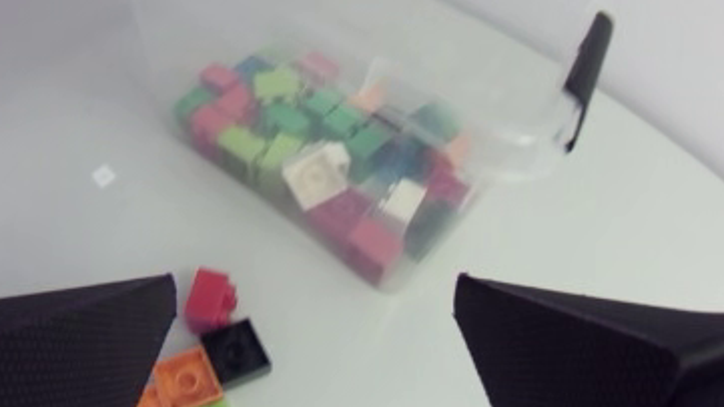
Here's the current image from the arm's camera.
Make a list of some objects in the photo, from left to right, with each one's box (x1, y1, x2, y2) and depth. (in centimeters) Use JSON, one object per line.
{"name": "green toy block", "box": [174, 86, 215, 126], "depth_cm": 29.2}
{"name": "red toy block", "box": [185, 269, 237, 335], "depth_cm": 24.4}
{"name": "red toy block", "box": [201, 64, 243, 94], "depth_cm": 25.3}
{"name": "green toy block", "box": [217, 124, 267, 180], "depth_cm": 29.4}
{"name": "green toy block", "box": [253, 66, 303, 104], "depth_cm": 21.5}
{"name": "green toy block", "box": [261, 102, 311, 138], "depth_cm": 23.7}
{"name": "green toy block", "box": [301, 88, 343, 120], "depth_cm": 20.7}
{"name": "red toy block", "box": [307, 188, 373, 249], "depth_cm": 26.3}
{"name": "green toy block", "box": [321, 104, 365, 140], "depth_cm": 20.5}
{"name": "green toy block", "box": [345, 120, 393, 182], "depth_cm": 19.7}
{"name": "red toy block", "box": [347, 219, 403, 285], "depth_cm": 26.2}
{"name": "green toy block", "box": [411, 102, 459, 142], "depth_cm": 15.0}

